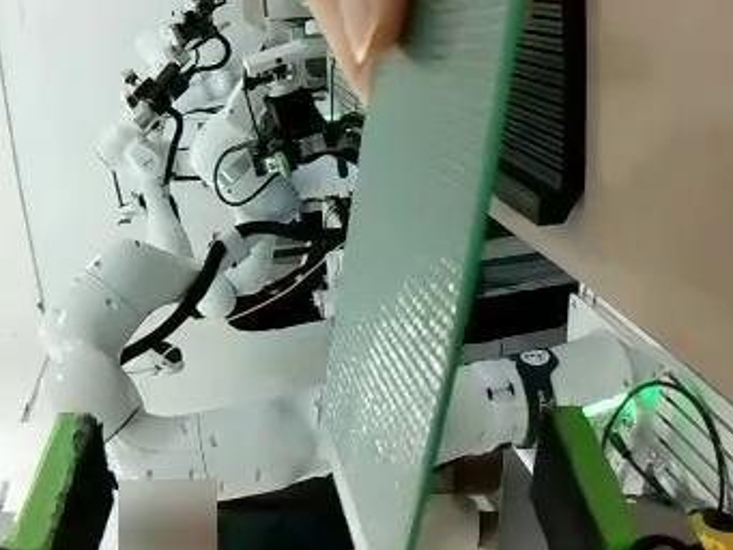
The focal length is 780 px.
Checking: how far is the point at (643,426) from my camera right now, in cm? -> 91.0
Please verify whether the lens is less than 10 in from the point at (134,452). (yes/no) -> no
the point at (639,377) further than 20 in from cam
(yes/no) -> yes
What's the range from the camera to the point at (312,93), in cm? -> 92.3
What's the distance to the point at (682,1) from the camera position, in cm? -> 51.4
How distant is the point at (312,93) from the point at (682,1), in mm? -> 508
